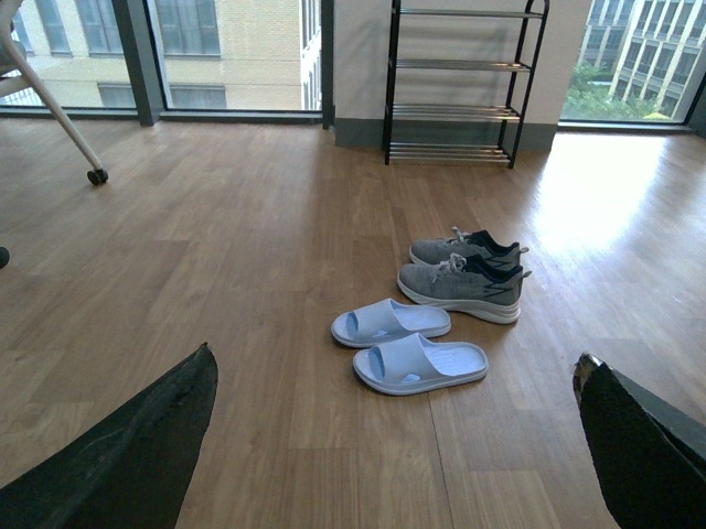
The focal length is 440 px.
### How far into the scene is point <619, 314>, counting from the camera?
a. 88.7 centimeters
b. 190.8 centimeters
a

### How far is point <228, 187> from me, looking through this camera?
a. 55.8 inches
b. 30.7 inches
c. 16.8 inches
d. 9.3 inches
a

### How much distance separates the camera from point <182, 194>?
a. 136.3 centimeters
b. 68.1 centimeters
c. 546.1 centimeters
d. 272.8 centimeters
a

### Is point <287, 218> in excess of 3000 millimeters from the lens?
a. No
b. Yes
a

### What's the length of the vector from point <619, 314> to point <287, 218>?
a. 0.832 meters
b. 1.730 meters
a

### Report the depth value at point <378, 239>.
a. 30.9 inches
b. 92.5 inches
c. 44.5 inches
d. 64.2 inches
c

